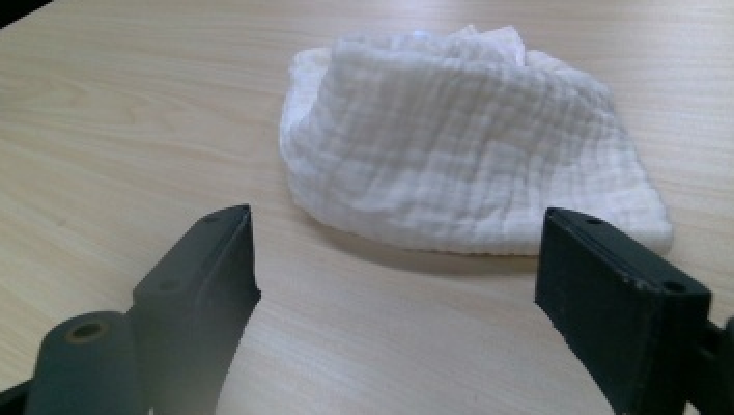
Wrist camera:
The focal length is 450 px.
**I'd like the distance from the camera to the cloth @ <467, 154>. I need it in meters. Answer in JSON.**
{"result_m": 0.173}

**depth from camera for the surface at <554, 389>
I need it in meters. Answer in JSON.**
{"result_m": 0.143}

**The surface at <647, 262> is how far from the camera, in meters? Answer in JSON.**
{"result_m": 0.073}

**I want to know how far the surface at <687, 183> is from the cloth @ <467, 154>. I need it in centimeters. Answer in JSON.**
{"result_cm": 9.7}

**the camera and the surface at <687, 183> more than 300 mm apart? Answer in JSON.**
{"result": false}

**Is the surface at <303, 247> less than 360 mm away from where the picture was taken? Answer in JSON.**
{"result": true}

